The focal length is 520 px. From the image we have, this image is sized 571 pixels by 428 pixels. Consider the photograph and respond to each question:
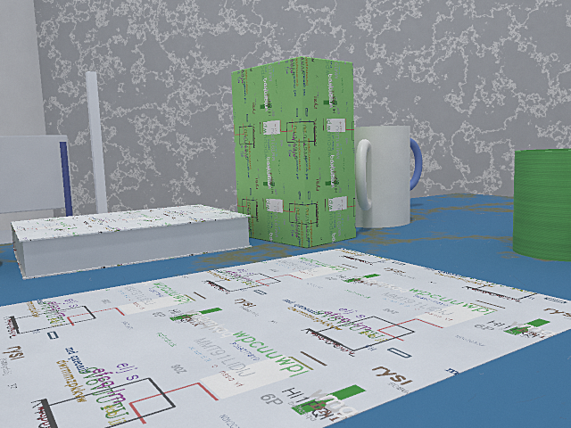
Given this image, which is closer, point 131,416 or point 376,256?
point 131,416

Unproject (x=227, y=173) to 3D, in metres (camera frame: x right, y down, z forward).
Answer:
(-0.459, -0.324, 4.115)

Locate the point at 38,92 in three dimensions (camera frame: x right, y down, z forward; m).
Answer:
(-2.071, -1.022, 4.328)

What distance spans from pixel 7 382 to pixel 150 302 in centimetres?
10.2

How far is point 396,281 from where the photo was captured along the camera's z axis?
319 mm

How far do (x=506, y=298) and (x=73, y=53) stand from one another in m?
4.608

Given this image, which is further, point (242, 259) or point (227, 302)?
point (242, 259)

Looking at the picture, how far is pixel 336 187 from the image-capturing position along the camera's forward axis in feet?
1.473

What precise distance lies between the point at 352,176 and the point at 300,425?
1.062 feet

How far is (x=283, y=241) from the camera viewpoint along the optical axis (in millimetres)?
453

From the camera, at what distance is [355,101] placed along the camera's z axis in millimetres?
3829

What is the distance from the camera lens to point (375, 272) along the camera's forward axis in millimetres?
342

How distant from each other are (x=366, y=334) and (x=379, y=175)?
30.6 cm

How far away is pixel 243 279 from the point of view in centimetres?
33.6

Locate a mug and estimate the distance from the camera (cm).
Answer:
[382, 176], 51.7 cm

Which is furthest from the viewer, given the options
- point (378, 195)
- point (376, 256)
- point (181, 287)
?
point (378, 195)

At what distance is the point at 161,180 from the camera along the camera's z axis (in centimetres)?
424.6

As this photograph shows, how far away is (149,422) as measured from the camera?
0.163 m
